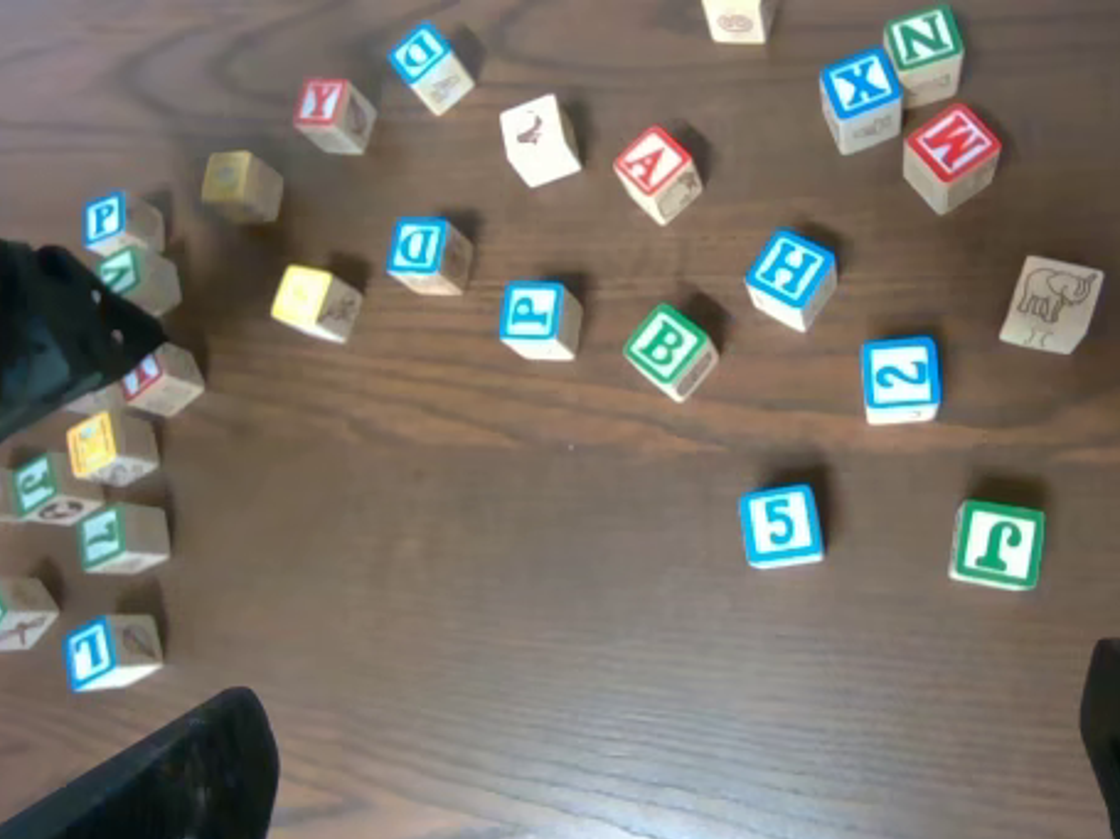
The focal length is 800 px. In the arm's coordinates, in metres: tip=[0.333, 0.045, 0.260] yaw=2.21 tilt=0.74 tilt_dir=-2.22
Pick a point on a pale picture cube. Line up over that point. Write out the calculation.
Pale picture cube: at (1059, 286)
Where the gripper would land: (808, 682)
Offset right in the picture ~ 0.111 m
Offset up in the picture ~ 0.156 m
Picture right, in the arm's axes = (cos(yaw), sin(yaw)) = (cos(2.21), sin(2.21)) = (-0.597, 0.803)
Picture up, in the arm's axes = (-sin(yaw), cos(yaw)) = (-0.803, -0.597)
Move = offset right * picture right + offset up * picture up = 0.111 * (-0.597, 0.803) + 0.156 * (-0.803, -0.597) = (-0.192, -0.004) m
Goal = tip + move = (0.333, 0.045) + (-0.192, -0.004) = (0.141, 0.041) m
Length of the move = sqrt((-0.192)**2 + (-0.004)**2) = 0.192 m
Lined up already (within 0.02 m)? 0.192 >= 0.02, so no
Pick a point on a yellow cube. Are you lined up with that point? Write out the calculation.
Yellow cube: at (316, 303)
Where the gripper would land: (808, 682)
Offset right in the picture ~ -0.245 m
Offset up in the picture ~ 0.191 m
Picture right, in the arm's axes = (cos(yaw), sin(yaw)) = (cos(2.21), sin(2.21)) = (-0.597, 0.803)
Picture up, in the arm's axes = (-sin(yaw), cos(yaw)) = (-0.803, -0.597)
Move = offset right * picture right + offset up * picture up = -0.245 * (-0.597, 0.803) + 0.191 * (-0.803, -0.597) = (-0.007, -0.311) m
Goal = tip + move = (0.333, 0.045) + (-0.007, -0.311) = (0.326, -0.266) m
Length of the move = sqrt((-0.007)**2 + (-0.311)**2) = 0.311 m
Lined up (within 0.02 m)? 0.311 >= 0.02, so no
